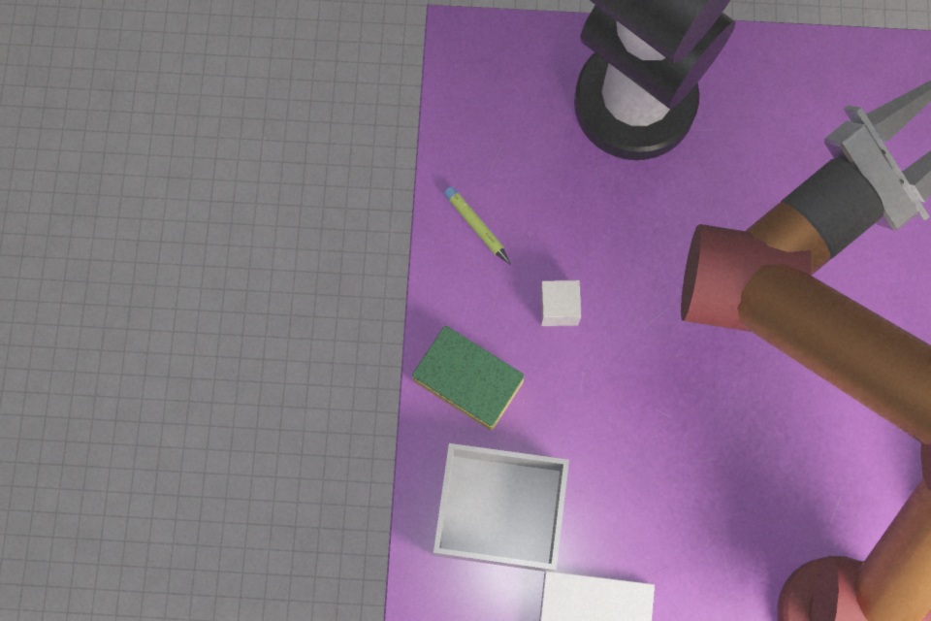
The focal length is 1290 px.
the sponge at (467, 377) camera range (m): 1.4
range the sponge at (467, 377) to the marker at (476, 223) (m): 0.2
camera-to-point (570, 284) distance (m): 1.4
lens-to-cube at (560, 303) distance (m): 1.4
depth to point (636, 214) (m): 1.4
